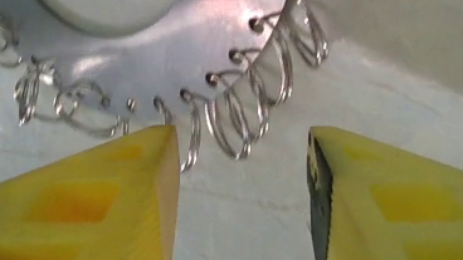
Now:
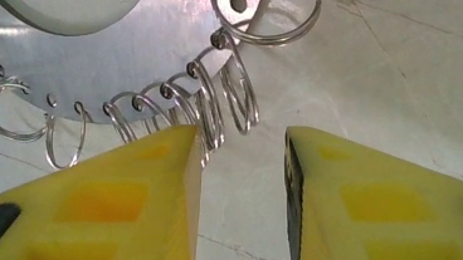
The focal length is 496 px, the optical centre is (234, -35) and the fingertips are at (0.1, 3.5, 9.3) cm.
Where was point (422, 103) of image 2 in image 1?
[392, 21]
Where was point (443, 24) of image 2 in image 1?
out of view
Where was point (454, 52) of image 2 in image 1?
out of view
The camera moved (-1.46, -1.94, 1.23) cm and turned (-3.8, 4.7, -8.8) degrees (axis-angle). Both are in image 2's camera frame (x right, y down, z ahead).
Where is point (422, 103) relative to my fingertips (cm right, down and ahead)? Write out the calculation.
Match in image 1: (392, 21)
Lens distortion: small
With the camera's turn undone = (392, 21) rotated by (3.8, -4.7, 8.8) degrees = (340, 7)
Parallax in y = 7 - 103 = -96 px
Pixels from centre = 7 - (-35) = 42 px
Depth = (focal length * move down - pixels from centre * move ahead) / parallax = (496 * (-1.94) - 42 * 1.23) / (-96) = (-962.24 - 51.66) / (-96) = -1013.9 / (-96) = 10.6 cm
Right of the camera = (x - centre x) * depth / focal length = (422 - 234) * 10.6 / 496 = 4.0 cm
Down from the camera = (y - centre y) * depth / focal length = (103 - (-35)) * 10.6 / 496 = 2.9 cm
From the fingertips = (right, down, depth) - fingertips = (4.0, 2.9, 10.6) - (0.1, 3.5, 9.3) = (3.9, -0.6, 1.3) cm
Would closing now pinch that exact spot? maybe
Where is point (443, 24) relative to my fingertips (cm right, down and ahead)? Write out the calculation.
Match in image 1: out of view, so can't triangulate
Estimated depth ~ 9.7 cm
Right of the camera = (x - centre x) * depth / focal length = (443 - 234) * 9.7 / 496 = 4.1 cm
Down from the camera = (y - centre y) * depth / focal length = (24 - (-35)) * 9.7 / 496 = 1.2 cm
From the fingertips = (right, down, depth) - fingertips = (4.1, 1.2, 9.7) - (0.1, 3.5, 9.3) = (4.0, -2.3, 0.4) cm
Would closing now pinch that exact spot? no
